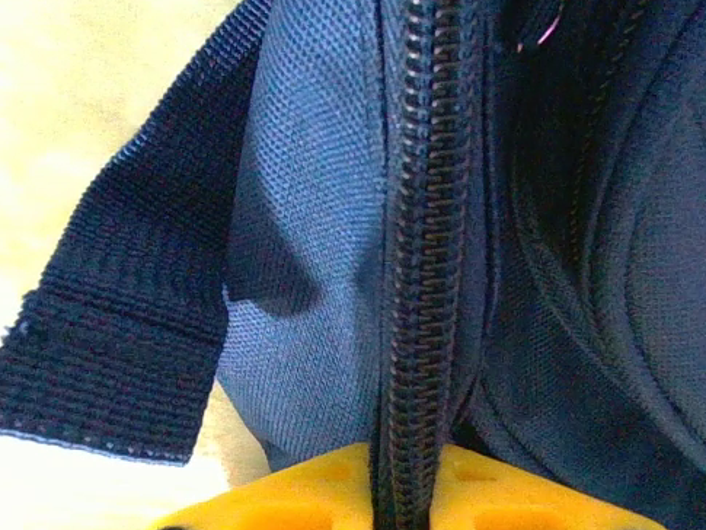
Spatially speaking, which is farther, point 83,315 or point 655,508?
point 655,508

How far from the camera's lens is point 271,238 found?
8.4 cm

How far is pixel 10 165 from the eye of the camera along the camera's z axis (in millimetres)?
86

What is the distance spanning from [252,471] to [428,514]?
65 millimetres

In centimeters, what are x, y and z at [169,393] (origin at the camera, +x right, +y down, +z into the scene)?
(-2.4, 1.7, 7.8)

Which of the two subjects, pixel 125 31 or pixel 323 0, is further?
pixel 125 31

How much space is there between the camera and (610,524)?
63 mm

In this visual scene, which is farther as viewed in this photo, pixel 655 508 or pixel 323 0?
pixel 655 508

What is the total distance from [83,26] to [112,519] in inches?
3.52

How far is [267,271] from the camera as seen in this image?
3.39 inches

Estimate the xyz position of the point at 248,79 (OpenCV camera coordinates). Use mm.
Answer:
(-16, -28, 87)

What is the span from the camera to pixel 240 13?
0.085m

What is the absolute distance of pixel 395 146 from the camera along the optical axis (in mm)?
58

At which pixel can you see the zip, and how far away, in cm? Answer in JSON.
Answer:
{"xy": [418, 201], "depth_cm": 5.9}

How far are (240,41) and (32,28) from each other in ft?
0.092

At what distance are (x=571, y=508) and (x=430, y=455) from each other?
0.73 inches

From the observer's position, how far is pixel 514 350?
10.3 cm

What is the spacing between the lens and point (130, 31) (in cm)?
8.6
